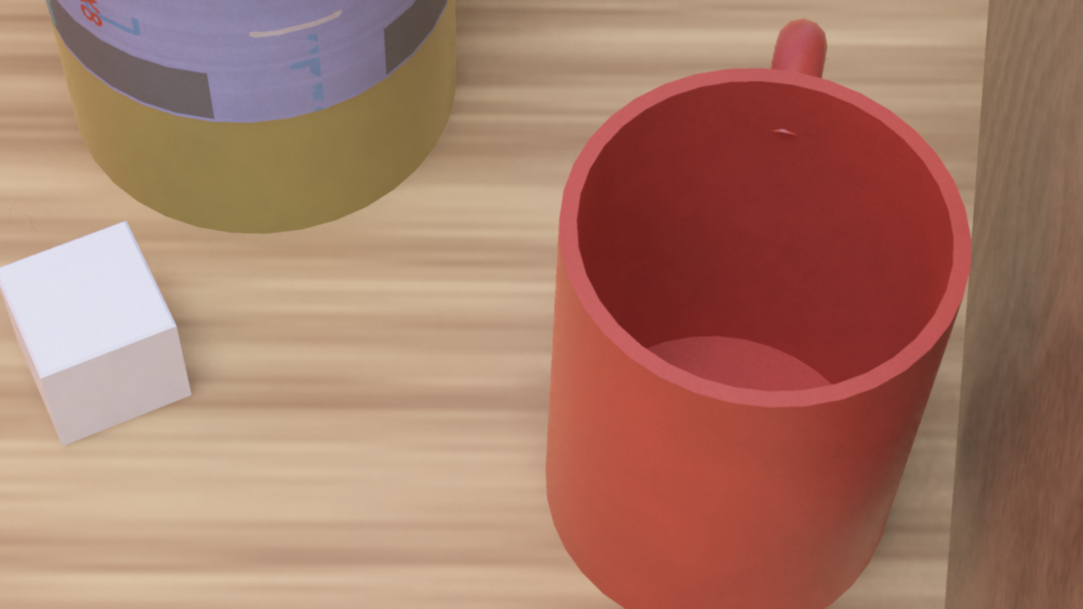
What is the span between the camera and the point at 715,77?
1.284ft

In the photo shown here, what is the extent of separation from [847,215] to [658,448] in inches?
2.66

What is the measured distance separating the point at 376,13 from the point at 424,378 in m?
0.078

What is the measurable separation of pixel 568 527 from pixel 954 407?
0.090 m

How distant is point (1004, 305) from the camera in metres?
0.416

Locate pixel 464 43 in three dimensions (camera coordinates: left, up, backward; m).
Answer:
(0.018, 0.061, -0.510)

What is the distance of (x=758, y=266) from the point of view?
0.440 metres

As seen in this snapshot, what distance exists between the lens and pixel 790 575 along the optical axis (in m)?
0.410

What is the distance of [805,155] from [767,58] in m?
0.108

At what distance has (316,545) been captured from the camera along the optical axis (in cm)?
43.9

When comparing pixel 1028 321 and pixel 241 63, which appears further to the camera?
pixel 241 63

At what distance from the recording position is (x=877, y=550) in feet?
1.448

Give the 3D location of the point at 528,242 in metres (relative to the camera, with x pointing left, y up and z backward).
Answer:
(0.003, 0.014, -0.480)

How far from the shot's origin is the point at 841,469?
379 mm

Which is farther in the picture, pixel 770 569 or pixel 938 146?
pixel 938 146

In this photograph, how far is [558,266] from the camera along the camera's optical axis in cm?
37.8
